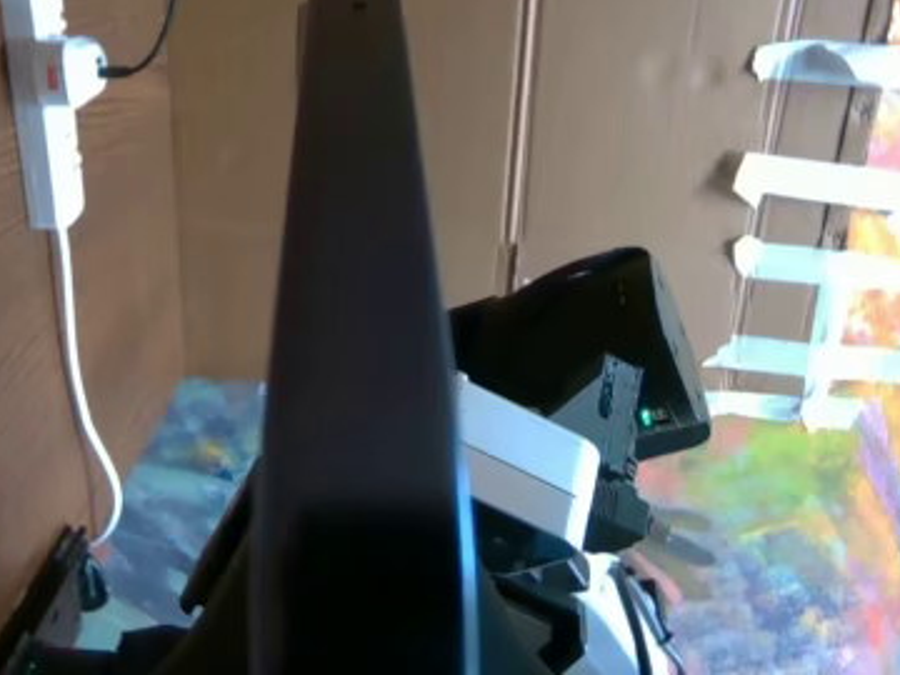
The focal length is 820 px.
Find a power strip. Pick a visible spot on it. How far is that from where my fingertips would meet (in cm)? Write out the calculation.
Where the fingertips would meet: pixel (361, 514), depth ~ 9.5 cm
Power strip: pixel (53, 61), depth ~ 58.4 cm
Ahead = object depth - fingertip depth = 58.4 - 9.5 = 48.9 cm
Right of the fingertips ~ -22.7 cm
Down from the fingertips ~ -15.3 cm
Straight-line distance = sqrt(ahead**2 + right**2 + down**2) = sqrt(48.9**2 + (-22.7)**2 + (-15.3)**2) = 56.0 cm
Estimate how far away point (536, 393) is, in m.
0.259
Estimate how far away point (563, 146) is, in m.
1.009
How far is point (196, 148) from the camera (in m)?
1.044
